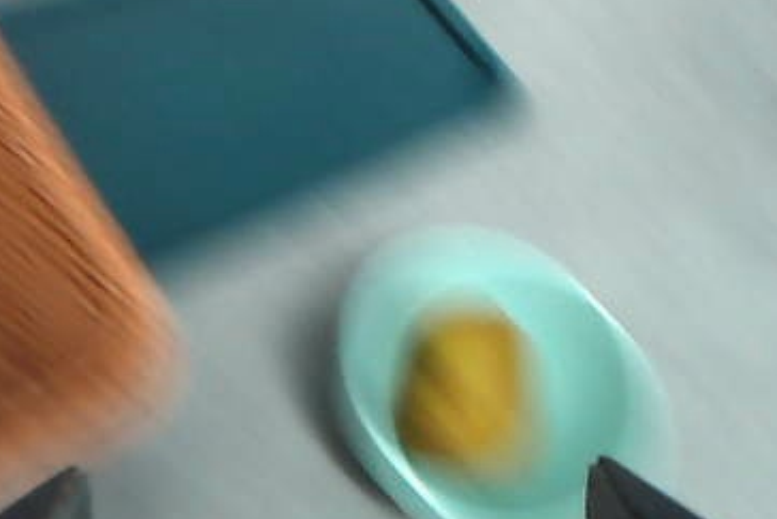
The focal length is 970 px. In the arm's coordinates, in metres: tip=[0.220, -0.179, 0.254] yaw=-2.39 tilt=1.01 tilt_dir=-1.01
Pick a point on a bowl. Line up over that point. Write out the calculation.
Bowl: pixel (566, 368)
Going straight down, the gripper lands: below the picture
Error right in the picture ≈ 0.155 m
Error up in the picture ≈ 0.151 m
Picture right, in the arm's axes = (cos(yaw), sin(yaw)) = (cos(-2.39), sin(-2.39)) = (-0.731, -0.683)
Picture up, in the arm's axes = (-sin(yaw), cos(yaw)) = (0.683, -0.731)
Move = error right * picture right + error up * picture up = 0.155 * (-0.731, -0.683) + 0.151 * (0.683, -0.731) = (-0.010, -0.216) m
Target = tip + move = (0.220, -0.179) + (-0.010, -0.216) = (0.210, -0.395) m
Distance to move = sqrt((-0.010)^2 + (-0.216)^2) = 0.216 m
Already lined up (within 0.02 m)? 0.216 >= 0.02, so no
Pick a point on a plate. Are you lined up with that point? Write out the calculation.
Plate: pixel (223, 88)
Going straight down, the gripper lands: below the picture
Error right in the picture ≈ 0.003 m
Error up in the picture ≈ 0.283 m
Picture right, in the arm's axes = (cos(yaw), sin(yaw)) = (cos(-2.39), sin(-2.39)) = (-0.731, -0.683)
Picture up, in the arm's axes = (-sin(yaw), cos(yaw)) = (0.683, -0.731)
Move = error right * picture right + error up * picture up = 0.003 * (-0.731, -0.683) + 0.283 * (0.683, -0.731) = (0.191, -0.209) m
Target = tip + move = (0.220, -0.179) + (0.191, -0.209) = (0.411, -0.388) m
Distance to move = sqrt(0.191^2 + (-0.209)^2) = 0.283 m
Lined up (within 0.02 m)? 0.283 >= 0.02, so no
